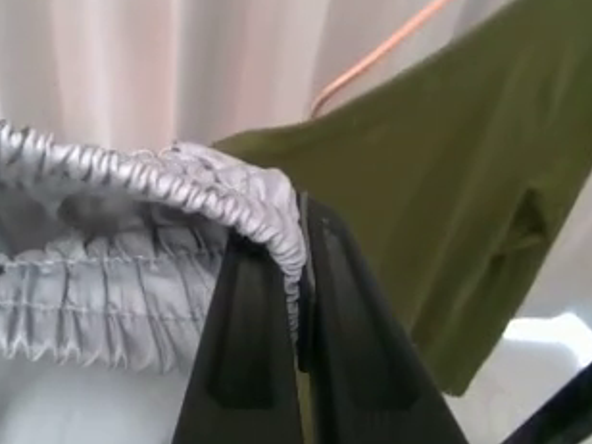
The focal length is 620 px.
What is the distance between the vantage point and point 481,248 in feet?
1.925

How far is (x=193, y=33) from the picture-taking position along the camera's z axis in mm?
1080

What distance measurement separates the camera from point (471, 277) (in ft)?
2.010

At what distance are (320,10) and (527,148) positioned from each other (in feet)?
1.891

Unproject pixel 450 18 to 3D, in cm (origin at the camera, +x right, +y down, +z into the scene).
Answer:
(23.1, -31.0, 97.4)

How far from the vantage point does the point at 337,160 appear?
0.401 m

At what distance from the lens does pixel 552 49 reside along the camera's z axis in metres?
0.453

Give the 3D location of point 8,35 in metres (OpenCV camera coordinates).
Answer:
(-0.559, -0.364, 1.156)

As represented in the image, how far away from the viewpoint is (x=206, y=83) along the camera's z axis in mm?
1155

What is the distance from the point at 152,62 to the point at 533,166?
797 mm

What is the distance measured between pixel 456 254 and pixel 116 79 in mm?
851

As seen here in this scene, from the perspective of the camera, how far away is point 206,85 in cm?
115.9

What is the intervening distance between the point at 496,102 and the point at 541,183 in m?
0.158

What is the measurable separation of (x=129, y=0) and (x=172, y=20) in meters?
0.082

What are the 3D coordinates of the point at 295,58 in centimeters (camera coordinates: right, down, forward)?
(-0.6, -28.3, 108.0)

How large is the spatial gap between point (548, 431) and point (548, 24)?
0.361m

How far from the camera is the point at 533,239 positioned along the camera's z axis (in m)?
0.617

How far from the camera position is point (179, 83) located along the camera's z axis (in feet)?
3.795
